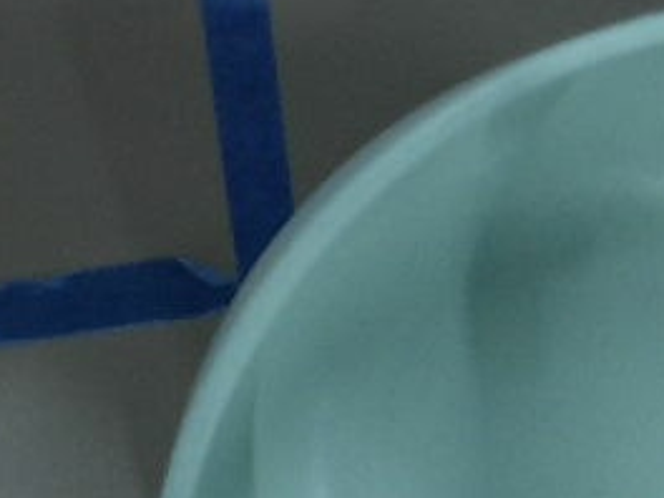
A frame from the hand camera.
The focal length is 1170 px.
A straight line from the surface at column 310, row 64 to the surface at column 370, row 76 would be 10 millimetres long.
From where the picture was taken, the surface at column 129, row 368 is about 178 millimetres away.
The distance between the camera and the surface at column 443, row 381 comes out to 181 millimetres.
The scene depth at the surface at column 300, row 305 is 166 millimetres.
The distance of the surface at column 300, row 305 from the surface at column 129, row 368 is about 30 millimetres.
